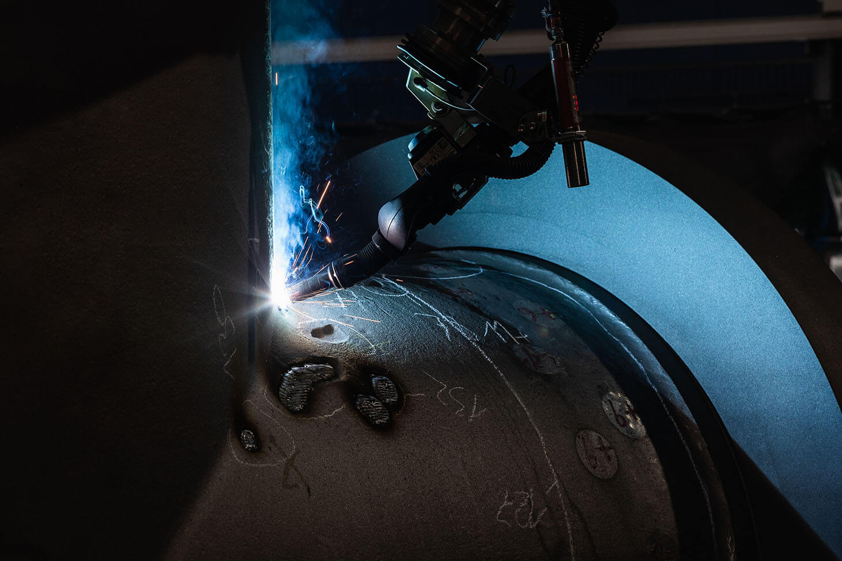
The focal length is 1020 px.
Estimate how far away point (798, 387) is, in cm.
161.7
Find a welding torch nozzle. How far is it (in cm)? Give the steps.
Pixel: (347, 269)
Opposite edges: (289, 298), (393, 247)
Apparent size = √((393 − 289)² + (298 − 247)²) = 116 px
Real size ≈ 20.0 cm
Distance = focal length × real size / apparent size = 1020 × 20.0 / 116 = 175.9 cm
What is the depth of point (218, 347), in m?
1.46
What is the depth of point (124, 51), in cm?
132.2
